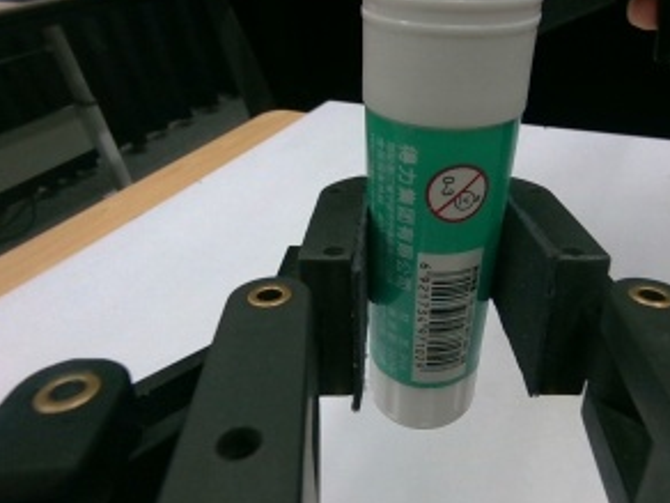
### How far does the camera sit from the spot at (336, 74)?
131.2 cm

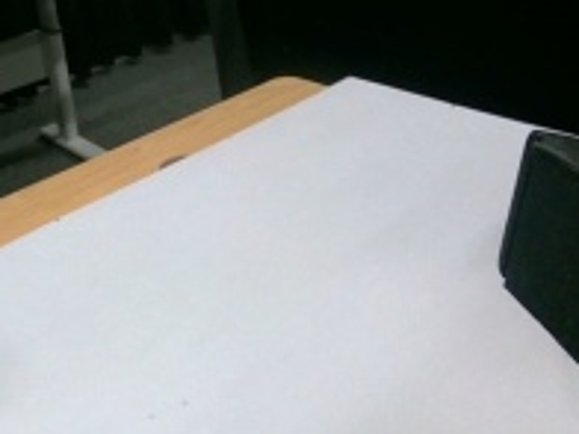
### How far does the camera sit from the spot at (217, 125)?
68.9 cm

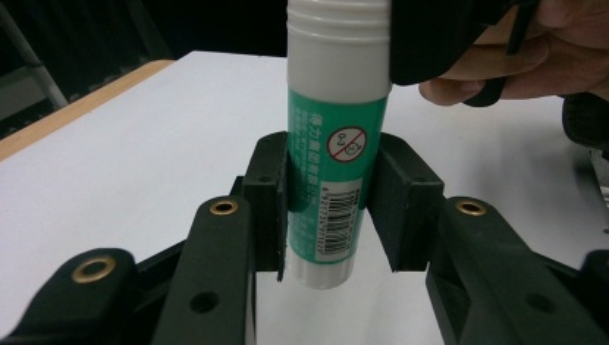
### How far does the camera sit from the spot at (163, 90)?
41.3 cm

